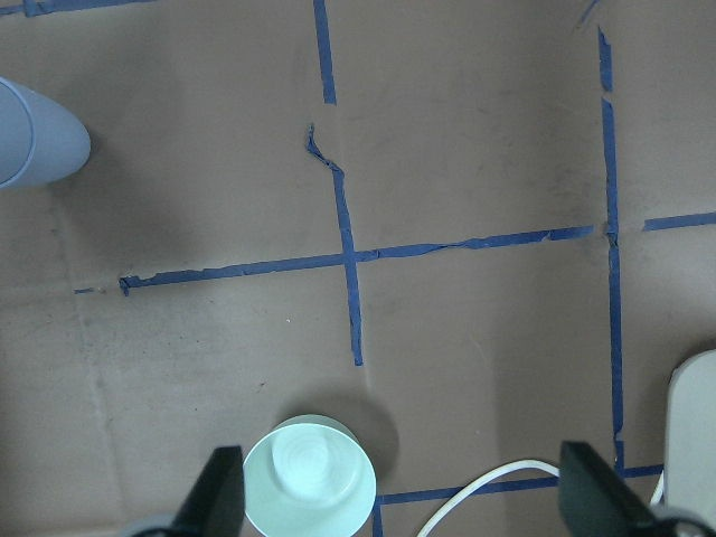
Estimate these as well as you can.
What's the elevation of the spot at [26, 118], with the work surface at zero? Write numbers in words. one hundred four millimetres
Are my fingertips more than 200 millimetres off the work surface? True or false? true
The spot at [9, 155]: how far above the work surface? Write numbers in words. one hundred twenty-one millimetres
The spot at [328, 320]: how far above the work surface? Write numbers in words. zero millimetres
